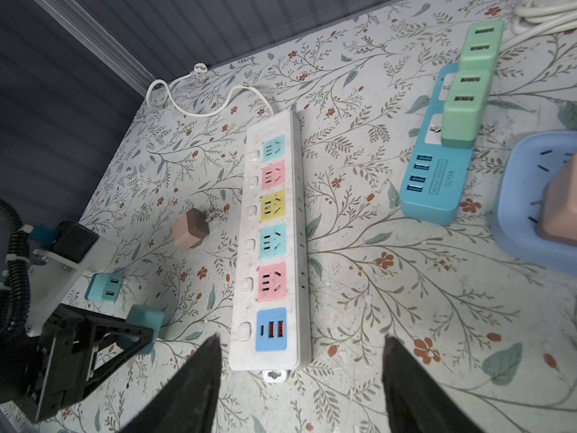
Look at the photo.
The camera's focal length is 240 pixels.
Pick the nearer of the teal adapter at (106, 283) and the white power strip at (269, 334). Answer: The white power strip.
What is the maximum extent of the white power strip at (269, 334)? Answer: 307 millimetres.
